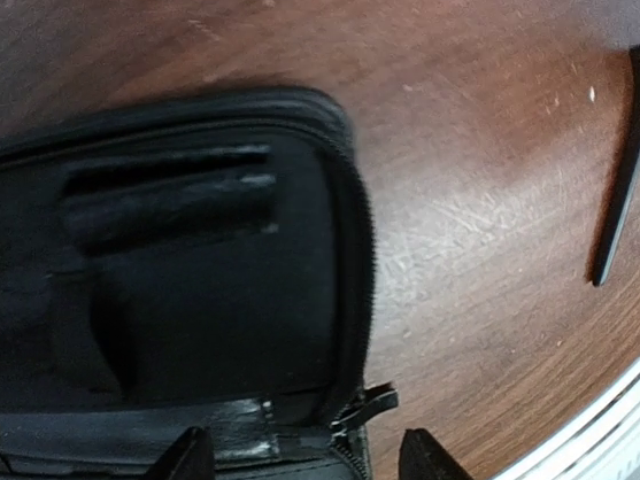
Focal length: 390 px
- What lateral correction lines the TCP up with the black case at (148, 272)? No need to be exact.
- left 5 centimetres
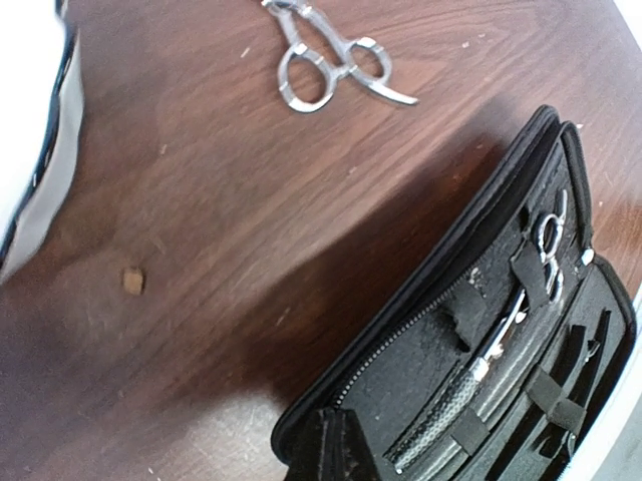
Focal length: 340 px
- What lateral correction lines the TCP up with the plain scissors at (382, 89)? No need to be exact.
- right 2 centimetres
